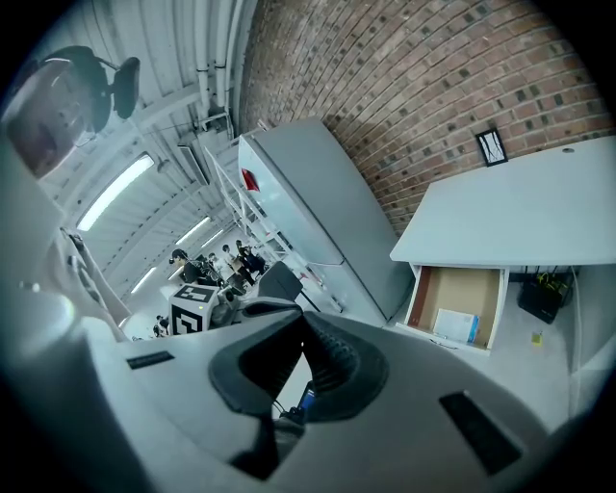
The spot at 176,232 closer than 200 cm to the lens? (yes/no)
No.
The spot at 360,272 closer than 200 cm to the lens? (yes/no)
Yes.
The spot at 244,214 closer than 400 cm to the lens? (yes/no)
Yes.
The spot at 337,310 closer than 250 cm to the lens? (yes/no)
Yes.
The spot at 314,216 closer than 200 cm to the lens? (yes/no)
Yes.
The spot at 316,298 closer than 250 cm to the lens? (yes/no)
Yes.
